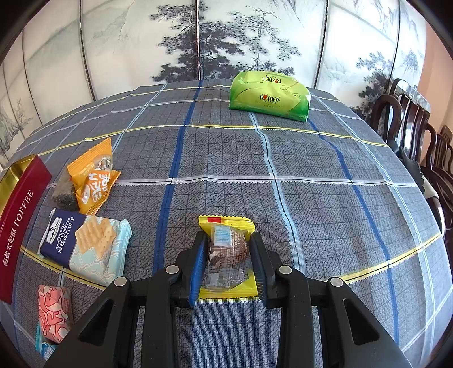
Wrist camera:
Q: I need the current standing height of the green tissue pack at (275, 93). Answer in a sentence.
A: I'd say 6.0cm.
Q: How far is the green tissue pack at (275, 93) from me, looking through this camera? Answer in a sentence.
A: The green tissue pack at (275, 93) sits about 23.8cm away.
